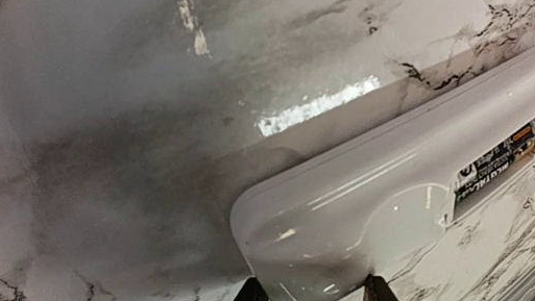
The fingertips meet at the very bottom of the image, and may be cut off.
Q1. What lateral offset do the fingertips have to make up to be aligned with the remote? Give it in centimetres. Answer in a sentence.
A1. I'd say 1.7 cm to the right.

Q2. Would you say the end effector should go up or down, in its camera view, to point directly at the remote? Tell me briefly.
A2. Up in the wrist-cam view.

Q3. Let me know the depth of the remote. Give it in centimetres. Tell me briefly.
A3. 8.1 cm or so.

